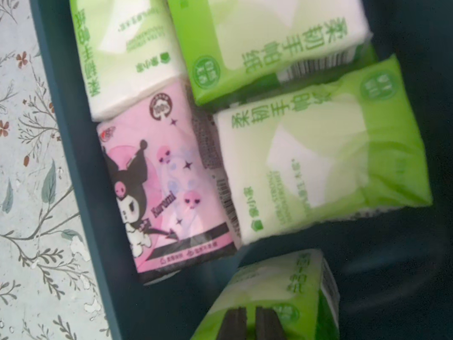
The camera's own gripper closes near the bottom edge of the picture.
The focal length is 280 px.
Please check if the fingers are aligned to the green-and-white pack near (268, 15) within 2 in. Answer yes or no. no
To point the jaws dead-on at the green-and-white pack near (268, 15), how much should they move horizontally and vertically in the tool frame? 0.006 m to the right, 0.087 m up
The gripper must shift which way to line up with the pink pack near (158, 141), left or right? left
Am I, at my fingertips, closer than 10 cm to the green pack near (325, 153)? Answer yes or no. yes
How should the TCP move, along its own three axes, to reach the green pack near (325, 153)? 0.026 m to the right, 0.047 m up, 0.028 m forward
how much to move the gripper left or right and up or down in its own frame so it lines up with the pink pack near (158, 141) 0.039 m to the left, 0.043 m up
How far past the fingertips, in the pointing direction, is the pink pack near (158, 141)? 0.047 m
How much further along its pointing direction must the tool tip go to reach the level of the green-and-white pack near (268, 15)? 0.058 m
